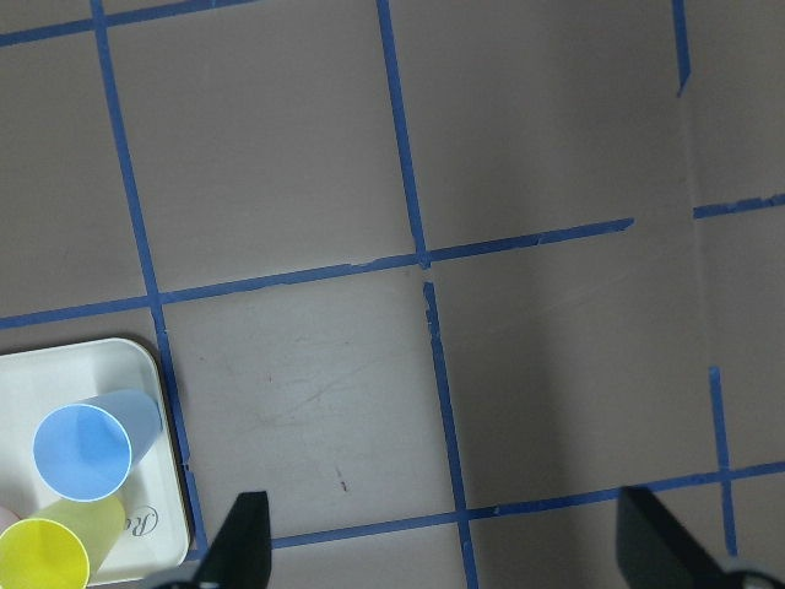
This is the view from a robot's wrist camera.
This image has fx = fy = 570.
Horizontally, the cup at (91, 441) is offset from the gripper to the left.
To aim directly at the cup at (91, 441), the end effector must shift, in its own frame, down.
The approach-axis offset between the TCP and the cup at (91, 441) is 29.0cm.
